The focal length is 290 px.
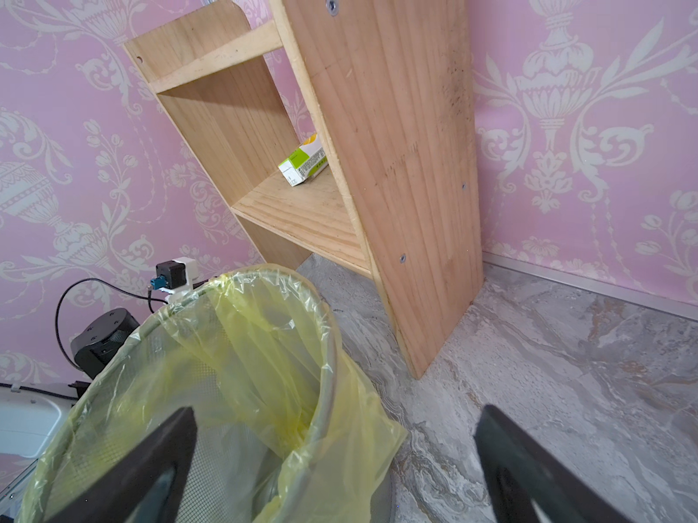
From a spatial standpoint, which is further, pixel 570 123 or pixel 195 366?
pixel 570 123

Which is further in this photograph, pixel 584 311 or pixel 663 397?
pixel 584 311

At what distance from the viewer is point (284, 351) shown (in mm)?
328

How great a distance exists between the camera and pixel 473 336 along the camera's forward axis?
46.4 centimetres

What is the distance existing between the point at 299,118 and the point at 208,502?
651 millimetres

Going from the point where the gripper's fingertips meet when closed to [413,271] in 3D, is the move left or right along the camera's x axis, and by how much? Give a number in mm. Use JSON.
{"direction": "right", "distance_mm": 79}

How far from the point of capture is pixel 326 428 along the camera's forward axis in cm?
16.5

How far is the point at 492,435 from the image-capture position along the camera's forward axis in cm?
9.0

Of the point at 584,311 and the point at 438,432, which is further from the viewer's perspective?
the point at 584,311

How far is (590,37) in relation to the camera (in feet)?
1.007

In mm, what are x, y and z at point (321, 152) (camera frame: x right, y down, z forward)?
(-50, -179, 512)

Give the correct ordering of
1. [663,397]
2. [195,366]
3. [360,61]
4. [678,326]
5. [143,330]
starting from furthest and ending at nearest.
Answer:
[678,326] → [663,397] → [195,366] → [143,330] → [360,61]

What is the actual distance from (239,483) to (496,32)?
0.603 m

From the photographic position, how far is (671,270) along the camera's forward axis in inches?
15.91

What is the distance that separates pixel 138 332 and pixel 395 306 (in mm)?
263

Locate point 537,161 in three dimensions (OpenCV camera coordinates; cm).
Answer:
(25.7, -12.8, 41.6)

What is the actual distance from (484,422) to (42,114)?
72.3cm

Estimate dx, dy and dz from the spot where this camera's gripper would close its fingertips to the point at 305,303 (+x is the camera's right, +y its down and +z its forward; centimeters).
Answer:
(-3.1, -1.8, 14.1)

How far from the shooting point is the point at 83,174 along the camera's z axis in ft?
1.694

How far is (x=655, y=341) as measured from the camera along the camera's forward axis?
0.387m

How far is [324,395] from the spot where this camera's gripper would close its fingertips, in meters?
0.085

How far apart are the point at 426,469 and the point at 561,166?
40.0cm

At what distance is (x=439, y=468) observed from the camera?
0.365 meters

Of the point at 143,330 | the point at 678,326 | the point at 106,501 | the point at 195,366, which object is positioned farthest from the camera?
the point at 678,326

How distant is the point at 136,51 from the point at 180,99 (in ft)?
0.245

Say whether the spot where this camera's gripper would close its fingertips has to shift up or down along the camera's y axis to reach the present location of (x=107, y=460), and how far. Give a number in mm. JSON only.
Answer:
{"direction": "down", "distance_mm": 105}

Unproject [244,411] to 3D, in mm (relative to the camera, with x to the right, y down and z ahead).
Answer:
(-126, 166, 345)
